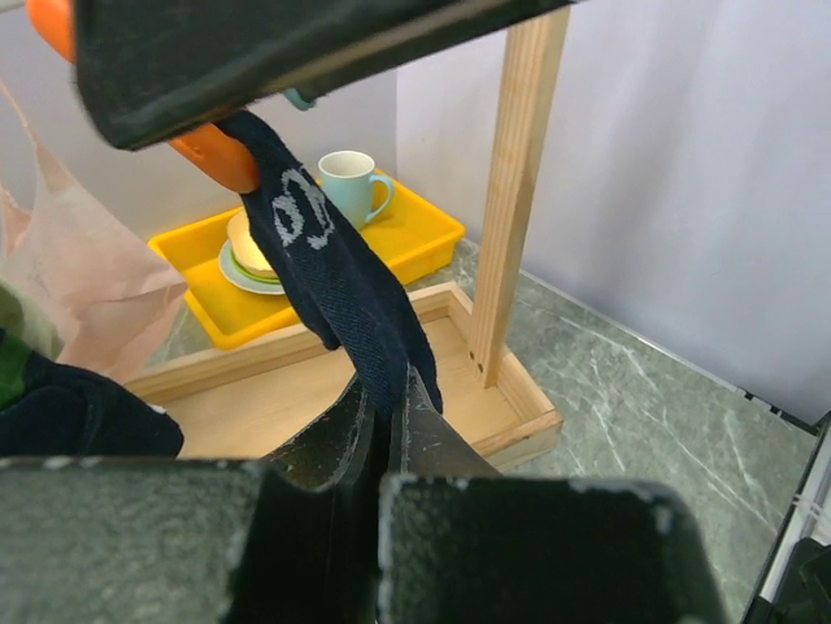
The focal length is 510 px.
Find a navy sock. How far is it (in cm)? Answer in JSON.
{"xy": [344, 293], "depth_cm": 11.6}
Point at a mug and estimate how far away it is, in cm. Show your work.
Location: (347, 172)
Edges: (327, 155), (381, 211)
Apparent size = √((381 - 327)² + (211 - 155)²) = 78 px
Actual size ≈ 11.9 cm
Depth = focal length · actual size / apparent size = 510 · 11.9 / 78 = 77.8 cm
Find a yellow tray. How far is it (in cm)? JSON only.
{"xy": [191, 247], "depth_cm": 71.7}
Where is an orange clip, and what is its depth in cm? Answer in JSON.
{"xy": [205, 146], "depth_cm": 11.6}
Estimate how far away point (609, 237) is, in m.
0.669
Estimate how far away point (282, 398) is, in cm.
57.1
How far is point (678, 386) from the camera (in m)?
0.607
